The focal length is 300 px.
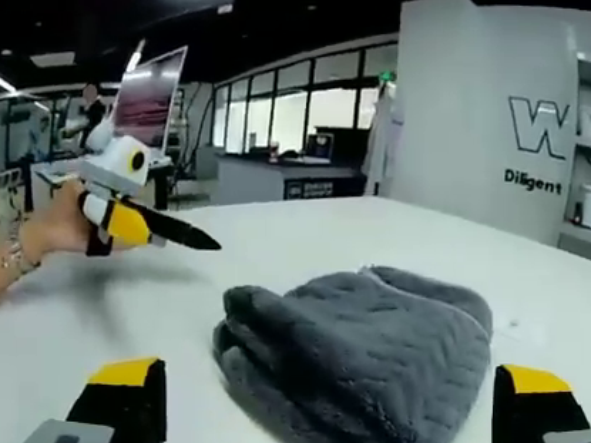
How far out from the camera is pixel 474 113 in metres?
2.159

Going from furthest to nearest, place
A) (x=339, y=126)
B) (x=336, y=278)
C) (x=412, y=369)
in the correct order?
(x=339, y=126) → (x=336, y=278) → (x=412, y=369)

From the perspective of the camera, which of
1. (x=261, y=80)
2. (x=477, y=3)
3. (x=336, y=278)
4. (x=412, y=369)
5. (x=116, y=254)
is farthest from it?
(x=261, y=80)

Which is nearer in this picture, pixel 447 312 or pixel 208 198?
pixel 447 312

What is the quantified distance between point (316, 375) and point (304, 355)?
0.047 feet

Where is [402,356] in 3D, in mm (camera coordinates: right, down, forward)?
(61, 80, 156)

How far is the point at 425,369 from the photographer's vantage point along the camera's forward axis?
0.499 ft

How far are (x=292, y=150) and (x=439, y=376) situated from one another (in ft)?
9.758

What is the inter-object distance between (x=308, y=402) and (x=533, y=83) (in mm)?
2785

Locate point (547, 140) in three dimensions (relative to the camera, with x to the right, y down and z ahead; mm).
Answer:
(1981, -677, 1715)

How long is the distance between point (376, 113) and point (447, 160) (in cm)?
76.8

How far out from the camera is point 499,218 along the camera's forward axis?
2.129 metres

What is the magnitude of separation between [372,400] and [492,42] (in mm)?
2963

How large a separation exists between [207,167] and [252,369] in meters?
5.982

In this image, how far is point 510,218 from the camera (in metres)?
2.046

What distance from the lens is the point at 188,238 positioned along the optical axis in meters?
0.360

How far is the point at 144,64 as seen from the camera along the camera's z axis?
62.4 cm

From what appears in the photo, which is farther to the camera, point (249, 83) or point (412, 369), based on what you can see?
point (249, 83)

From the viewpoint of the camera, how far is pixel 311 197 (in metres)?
2.563

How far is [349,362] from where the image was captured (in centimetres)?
15.0

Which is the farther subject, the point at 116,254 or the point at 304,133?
the point at 304,133

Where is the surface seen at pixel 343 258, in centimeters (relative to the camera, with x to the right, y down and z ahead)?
(7.9, 6.1, 48.8)

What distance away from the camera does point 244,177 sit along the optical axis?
279.8 centimetres
